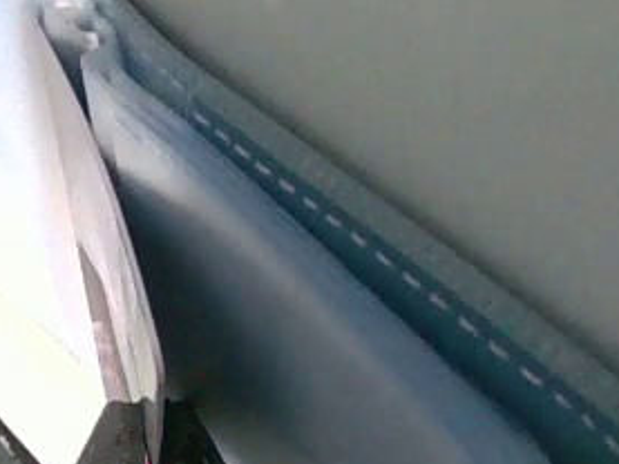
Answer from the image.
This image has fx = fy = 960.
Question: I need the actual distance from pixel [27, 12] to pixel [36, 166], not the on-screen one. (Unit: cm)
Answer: 3.1 cm

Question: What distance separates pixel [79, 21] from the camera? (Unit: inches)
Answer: 4.2 in

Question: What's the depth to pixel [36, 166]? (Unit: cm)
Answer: 13.8 cm

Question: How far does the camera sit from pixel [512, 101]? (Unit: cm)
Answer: 7.1 cm

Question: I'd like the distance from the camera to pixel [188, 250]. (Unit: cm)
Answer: 11.0 cm

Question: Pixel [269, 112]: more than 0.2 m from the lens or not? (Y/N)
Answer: N

